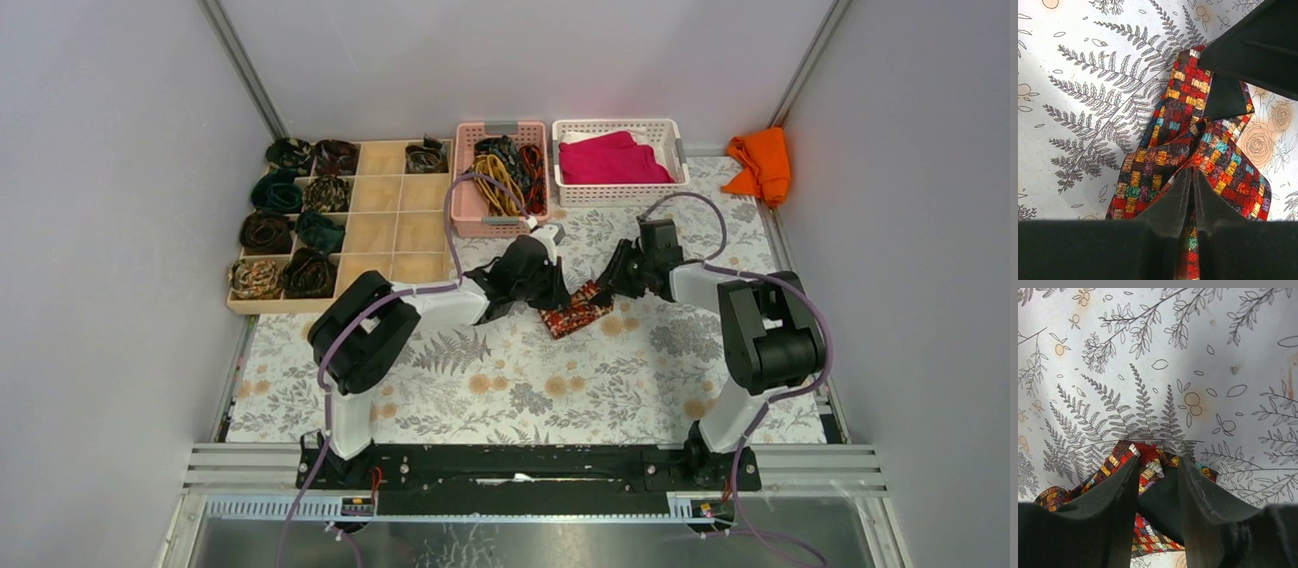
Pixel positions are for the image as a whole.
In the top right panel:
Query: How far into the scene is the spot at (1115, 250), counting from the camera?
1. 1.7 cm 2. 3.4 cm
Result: 2. 3.4 cm
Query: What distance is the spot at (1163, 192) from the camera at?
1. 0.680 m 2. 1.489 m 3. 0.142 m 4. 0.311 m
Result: 3. 0.142 m
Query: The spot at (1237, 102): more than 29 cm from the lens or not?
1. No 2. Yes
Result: 1. No
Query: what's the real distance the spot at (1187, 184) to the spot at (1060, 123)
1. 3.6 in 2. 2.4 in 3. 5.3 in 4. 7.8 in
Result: 1. 3.6 in
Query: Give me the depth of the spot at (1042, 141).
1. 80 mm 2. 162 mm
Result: 2. 162 mm
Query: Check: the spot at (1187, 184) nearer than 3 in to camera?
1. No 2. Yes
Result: 1. No
